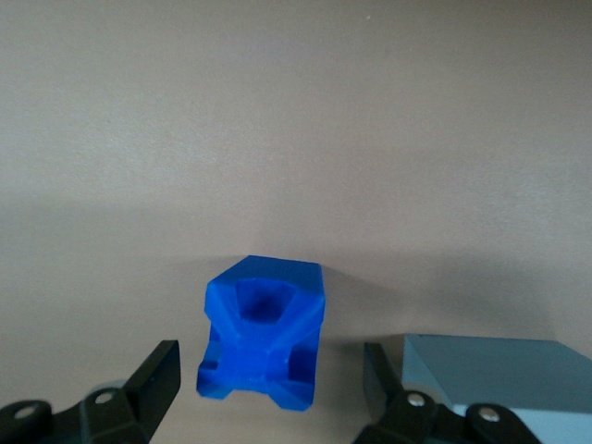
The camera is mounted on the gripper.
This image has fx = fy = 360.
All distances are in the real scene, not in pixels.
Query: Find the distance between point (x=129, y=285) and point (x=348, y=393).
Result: ~14.8 cm
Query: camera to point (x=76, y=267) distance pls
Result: ~21.6 cm
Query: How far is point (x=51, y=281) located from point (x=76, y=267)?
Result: ~1.8 cm
